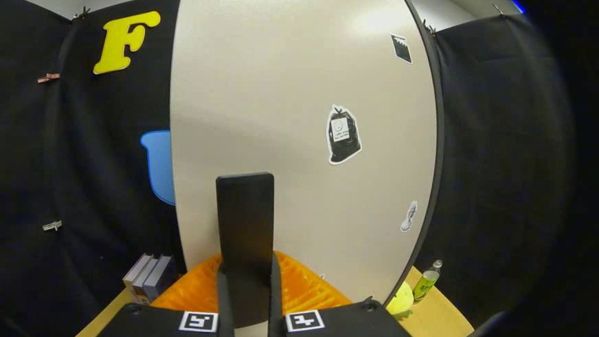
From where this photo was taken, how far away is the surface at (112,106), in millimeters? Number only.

563

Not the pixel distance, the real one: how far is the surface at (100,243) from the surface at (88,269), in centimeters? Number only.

22.1

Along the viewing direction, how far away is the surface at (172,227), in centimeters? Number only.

69.2

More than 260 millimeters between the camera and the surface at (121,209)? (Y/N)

Y

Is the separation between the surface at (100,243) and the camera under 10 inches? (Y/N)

N

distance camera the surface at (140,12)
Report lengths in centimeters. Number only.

52.5

